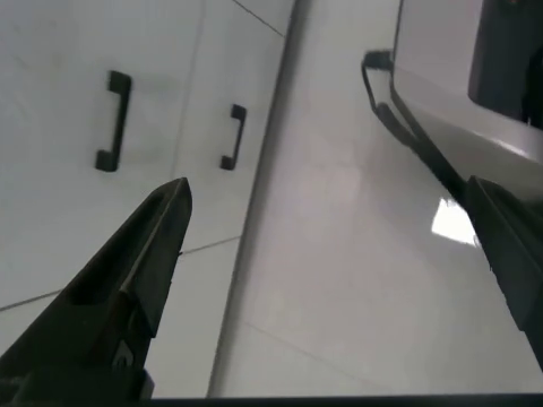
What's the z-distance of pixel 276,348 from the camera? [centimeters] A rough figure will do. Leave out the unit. 78
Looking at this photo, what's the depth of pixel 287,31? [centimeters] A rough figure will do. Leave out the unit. 59
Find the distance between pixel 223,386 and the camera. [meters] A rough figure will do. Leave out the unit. 0.84
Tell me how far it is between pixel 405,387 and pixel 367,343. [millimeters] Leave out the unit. 103
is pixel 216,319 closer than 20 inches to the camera no
